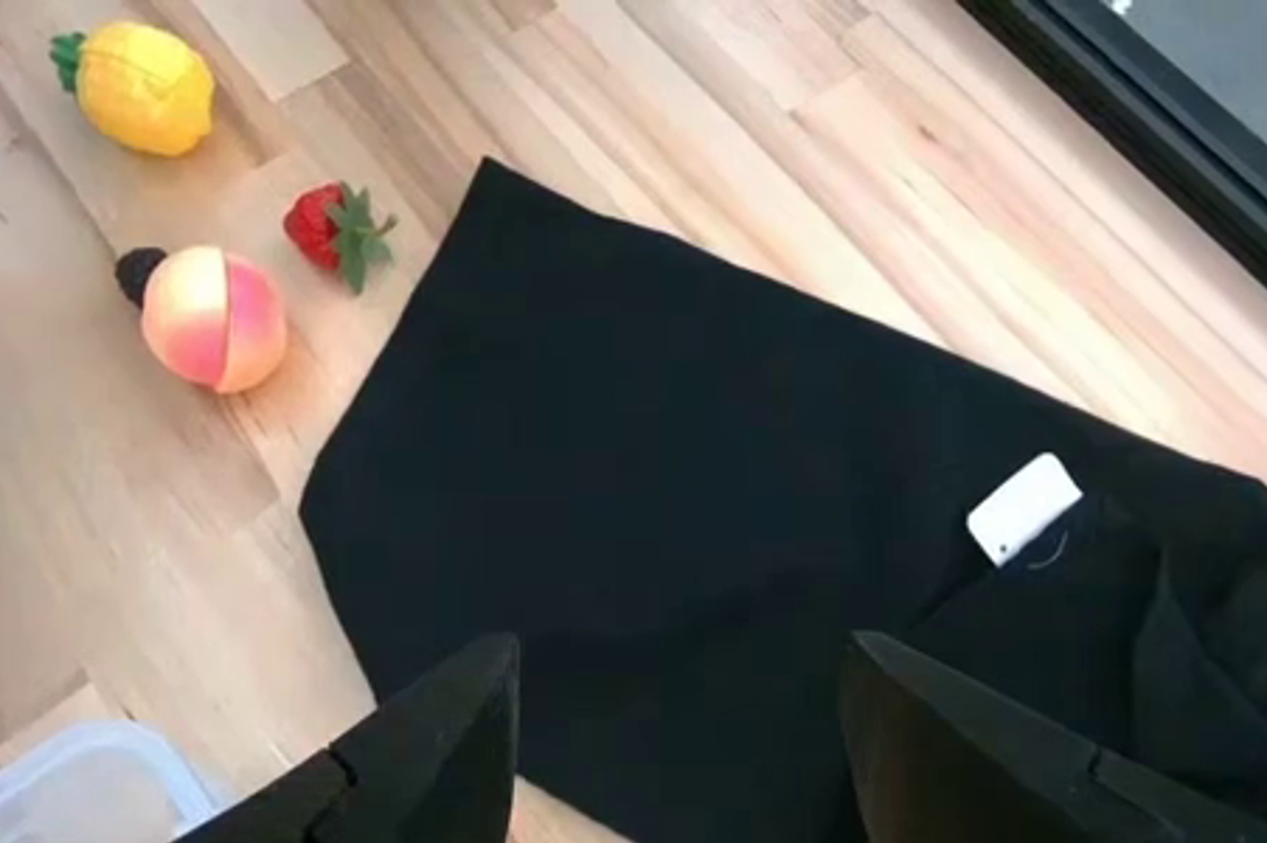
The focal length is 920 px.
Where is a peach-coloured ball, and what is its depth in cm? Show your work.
Pixel: (212, 307)
Endpoints: (185, 378), (243, 263)
Span in pixels = sqrt((243 - 185)^2 + (378 - 263)^2) = 129 px
Actual span ≈ 4.8 cm
Distance = focal length * actual span / span in pixels = 920 * 4.8 / 129 = 34.2 cm
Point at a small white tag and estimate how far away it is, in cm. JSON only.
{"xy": [1038, 493], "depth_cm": 35.4}
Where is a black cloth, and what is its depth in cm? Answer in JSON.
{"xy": [655, 465], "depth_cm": 35.7}
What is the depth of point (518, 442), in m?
0.36
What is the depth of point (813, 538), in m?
0.35
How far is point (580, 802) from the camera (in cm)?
31.8
